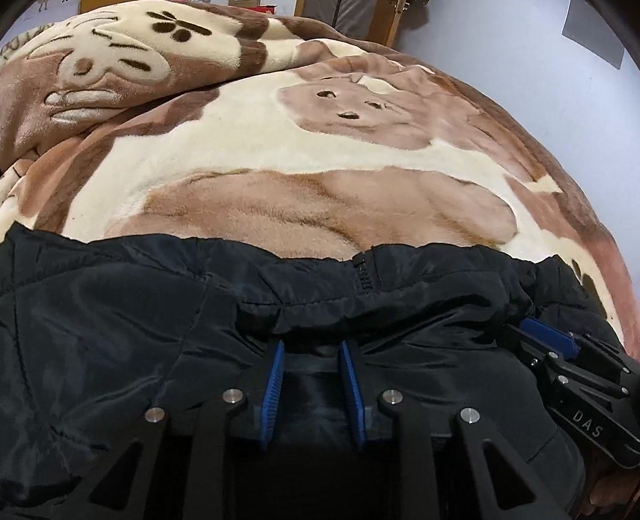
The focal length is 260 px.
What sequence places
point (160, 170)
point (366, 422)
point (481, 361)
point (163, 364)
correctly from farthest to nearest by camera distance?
point (160, 170)
point (481, 361)
point (163, 364)
point (366, 422)

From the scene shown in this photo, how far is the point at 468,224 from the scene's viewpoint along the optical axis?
22.6cm

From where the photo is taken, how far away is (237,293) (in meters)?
0.129

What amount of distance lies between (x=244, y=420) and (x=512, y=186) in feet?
1.419

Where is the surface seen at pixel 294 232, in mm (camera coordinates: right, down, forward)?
(-18, -20, 186)

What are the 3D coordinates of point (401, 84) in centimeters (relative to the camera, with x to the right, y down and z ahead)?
(19.5, -41.8, 49.3)

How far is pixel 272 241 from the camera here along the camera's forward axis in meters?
0.179

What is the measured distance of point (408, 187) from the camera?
24.1 centimetres

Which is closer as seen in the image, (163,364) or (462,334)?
(163,364)

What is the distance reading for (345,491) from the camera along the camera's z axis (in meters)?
0.072

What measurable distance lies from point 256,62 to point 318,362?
0.518 metres

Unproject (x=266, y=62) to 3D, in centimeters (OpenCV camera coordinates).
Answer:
(-9.9, -39.2, 39.8)

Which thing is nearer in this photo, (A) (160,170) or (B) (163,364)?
(B) (163,364)

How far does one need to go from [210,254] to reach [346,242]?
3.71 inches

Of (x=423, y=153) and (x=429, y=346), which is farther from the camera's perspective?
(x=423, y=153)

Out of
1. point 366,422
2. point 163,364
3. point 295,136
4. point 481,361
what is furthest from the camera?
point 295,136

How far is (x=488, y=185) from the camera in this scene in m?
0.290

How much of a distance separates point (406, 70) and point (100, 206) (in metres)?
0.768

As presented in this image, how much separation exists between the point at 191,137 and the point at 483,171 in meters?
0.380

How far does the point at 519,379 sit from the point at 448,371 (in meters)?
0.061

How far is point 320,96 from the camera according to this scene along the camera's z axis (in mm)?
361

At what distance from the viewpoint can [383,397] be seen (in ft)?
0.243

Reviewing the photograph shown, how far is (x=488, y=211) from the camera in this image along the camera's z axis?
25.1 cm
